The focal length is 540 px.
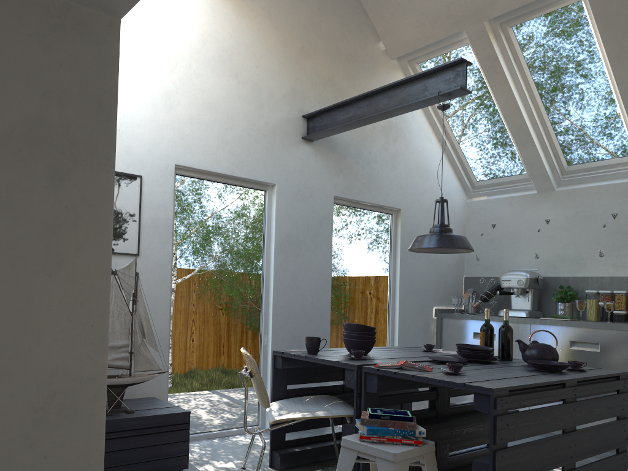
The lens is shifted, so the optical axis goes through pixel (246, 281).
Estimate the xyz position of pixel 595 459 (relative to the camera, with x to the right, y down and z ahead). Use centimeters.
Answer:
(269, 138, 417)

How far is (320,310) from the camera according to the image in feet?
16.2

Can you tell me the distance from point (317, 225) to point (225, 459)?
7.37 ft

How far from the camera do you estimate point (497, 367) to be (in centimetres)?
324

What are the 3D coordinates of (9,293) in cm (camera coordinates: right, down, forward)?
(-75, 4, 170)

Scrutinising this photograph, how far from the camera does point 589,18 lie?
4.33 m

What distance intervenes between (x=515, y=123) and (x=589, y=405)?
10.8 ft

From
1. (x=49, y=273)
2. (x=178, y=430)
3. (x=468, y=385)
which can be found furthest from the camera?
(x=178, y=430)

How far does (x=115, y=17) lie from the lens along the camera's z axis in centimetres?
190

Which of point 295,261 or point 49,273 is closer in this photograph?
point 49,273

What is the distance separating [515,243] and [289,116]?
2931 mm

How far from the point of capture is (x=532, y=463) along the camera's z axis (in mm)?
2552

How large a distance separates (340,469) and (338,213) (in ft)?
10.1

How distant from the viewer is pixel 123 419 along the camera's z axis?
3141 mm

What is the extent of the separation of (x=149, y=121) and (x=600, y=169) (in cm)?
432

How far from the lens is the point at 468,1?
15.3ft

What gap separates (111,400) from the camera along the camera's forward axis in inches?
129

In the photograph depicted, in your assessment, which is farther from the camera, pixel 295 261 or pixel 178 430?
pixel 295 261

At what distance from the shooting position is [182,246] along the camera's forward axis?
419 centimetres

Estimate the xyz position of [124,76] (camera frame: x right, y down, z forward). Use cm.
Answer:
(-86, -146, 382)

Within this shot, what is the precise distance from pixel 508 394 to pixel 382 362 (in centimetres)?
78

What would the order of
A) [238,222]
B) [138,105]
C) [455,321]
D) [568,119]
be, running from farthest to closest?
[455,321] > [568,119] > [238,222] > [138,105]

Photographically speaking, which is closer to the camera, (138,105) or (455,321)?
(138,105)
